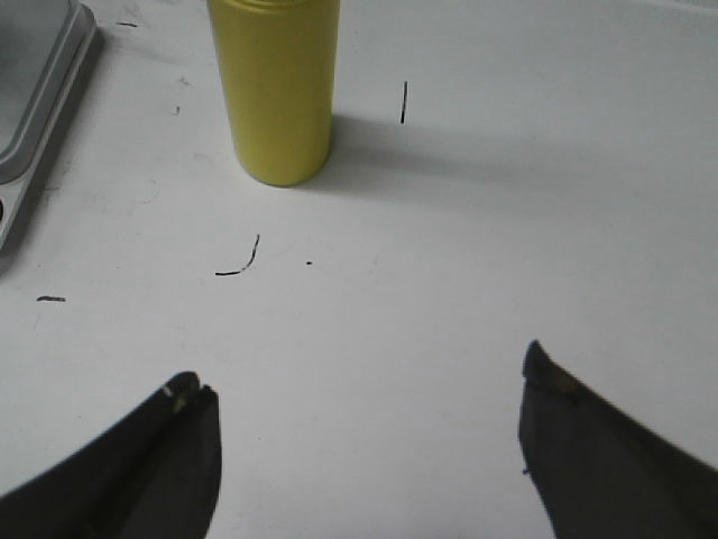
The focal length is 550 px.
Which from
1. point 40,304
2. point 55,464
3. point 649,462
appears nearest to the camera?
point 649,462

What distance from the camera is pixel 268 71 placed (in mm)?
268

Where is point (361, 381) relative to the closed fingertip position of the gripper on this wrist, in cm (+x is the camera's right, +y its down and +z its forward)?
(0.1, 3.9, 19.9)

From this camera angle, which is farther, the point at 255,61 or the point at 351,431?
the point at 351,431

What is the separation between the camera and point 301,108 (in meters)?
0.30

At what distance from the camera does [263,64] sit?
10.42 inches

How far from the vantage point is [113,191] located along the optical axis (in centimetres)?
35.1

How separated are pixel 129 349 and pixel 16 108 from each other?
6.19 inches

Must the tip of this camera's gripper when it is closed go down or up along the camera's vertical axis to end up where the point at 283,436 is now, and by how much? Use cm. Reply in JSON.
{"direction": "down", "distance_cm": 6.5}

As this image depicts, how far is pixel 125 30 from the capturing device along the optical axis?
0.41 meters

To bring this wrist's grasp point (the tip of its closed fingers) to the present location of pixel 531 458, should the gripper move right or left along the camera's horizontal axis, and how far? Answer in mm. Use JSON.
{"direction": "right", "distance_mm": 32}

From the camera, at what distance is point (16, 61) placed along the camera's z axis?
1.115 feet

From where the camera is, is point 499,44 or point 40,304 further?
point 499,44

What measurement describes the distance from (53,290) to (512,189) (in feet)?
0.97

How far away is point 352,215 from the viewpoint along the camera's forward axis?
1.183 feet

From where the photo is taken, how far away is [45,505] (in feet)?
0.23

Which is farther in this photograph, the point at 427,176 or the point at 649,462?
the point at 427,176

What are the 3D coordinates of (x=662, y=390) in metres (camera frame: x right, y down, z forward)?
(0.180, 0.078, 0.328)

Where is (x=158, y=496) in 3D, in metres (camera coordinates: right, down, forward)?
(-0.031, 0.038, 0.088)

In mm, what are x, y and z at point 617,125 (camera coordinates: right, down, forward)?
(193, -97, 410)

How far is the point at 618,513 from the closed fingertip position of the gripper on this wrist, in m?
0.05

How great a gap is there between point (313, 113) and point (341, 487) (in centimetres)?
20.4

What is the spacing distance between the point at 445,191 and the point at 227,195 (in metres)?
0.14

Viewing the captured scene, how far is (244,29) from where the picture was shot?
247 mm

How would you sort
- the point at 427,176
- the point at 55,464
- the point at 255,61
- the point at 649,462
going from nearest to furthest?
the point at 649,462, the point at 255,61, the point at 55,464, the point at 427,176

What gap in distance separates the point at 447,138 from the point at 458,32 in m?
0.10

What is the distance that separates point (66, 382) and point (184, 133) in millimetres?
173
